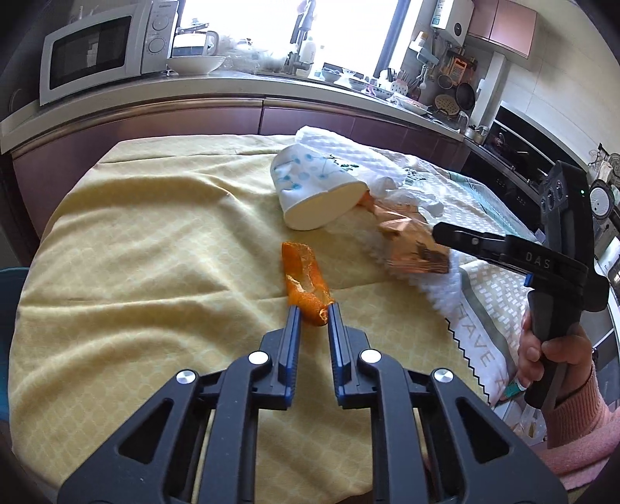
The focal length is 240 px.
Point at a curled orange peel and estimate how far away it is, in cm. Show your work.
Location: (304, 277)
Endpoints: (286, 291), (322, 275)
Apparent size = sqrt((322 - 286)^2 + (291 - 275)^2) = 39 px
True size ≈ 2.7 cm
Distance from the camera = focal length * true size / apparent size = 240 * 2.7 / 39 = 16.6 cm
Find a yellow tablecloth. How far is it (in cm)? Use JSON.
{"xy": [136, 252], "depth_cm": 14.8}
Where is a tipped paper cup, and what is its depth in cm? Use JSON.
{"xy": [314, 186], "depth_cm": 20.3}
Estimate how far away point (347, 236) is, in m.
0.23
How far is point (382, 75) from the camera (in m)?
1.28
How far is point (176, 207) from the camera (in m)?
0.19
